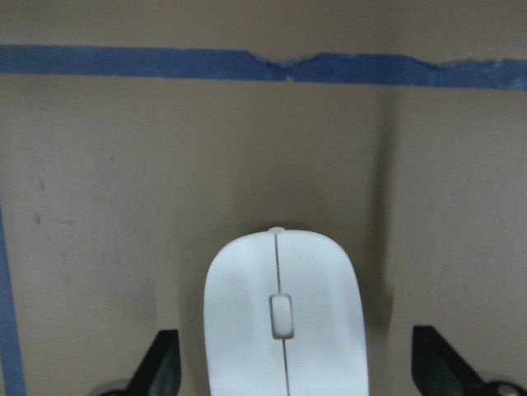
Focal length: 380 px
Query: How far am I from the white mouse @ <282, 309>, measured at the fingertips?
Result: 1.3 in
